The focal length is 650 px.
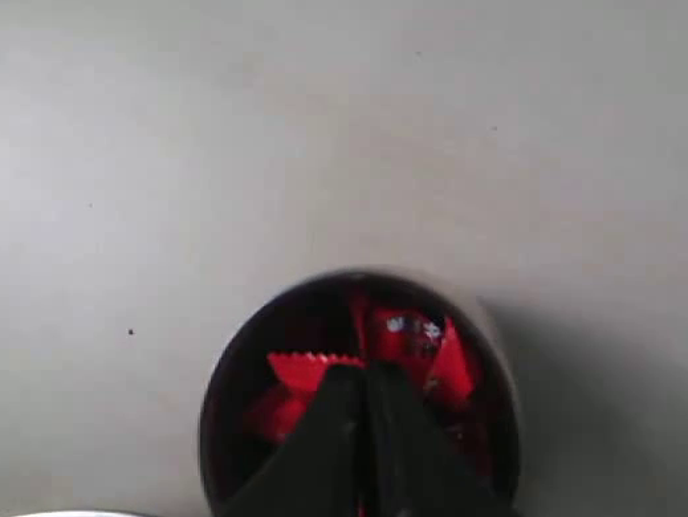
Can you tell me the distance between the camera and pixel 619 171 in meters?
0.199

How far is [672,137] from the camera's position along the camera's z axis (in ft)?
0.645

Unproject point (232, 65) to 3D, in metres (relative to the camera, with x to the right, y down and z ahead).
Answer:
(-0.039, -0.068, 0.229)

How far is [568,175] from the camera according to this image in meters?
0.202

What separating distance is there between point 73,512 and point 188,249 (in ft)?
0.279

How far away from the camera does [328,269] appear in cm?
21.6

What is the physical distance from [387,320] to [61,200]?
0.149 meters

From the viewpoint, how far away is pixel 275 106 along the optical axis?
224 mm

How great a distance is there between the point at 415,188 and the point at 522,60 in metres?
0.054

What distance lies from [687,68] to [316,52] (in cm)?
11.9

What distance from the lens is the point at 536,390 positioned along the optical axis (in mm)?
198

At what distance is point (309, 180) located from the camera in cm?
21.9

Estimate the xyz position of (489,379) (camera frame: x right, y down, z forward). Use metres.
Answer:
(0.030, 0.025, 0.133)

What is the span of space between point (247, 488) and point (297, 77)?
0.171 m

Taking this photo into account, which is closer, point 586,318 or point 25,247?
point 586,318

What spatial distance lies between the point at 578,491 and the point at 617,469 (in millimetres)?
13

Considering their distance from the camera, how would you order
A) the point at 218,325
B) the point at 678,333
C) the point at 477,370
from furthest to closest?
1. the point at 218,325
2. the point at 678,333
3. the point at 477,370

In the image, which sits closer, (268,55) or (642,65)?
(642,65)

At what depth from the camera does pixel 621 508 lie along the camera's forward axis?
0.626ft

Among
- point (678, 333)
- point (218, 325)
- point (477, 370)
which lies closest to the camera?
point (477, 370)

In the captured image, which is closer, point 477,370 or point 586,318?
point 477,370

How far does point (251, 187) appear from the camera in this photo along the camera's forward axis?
0.732 ft

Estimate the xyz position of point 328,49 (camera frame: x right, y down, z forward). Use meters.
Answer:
(-0.005, -0.071, 0.222)
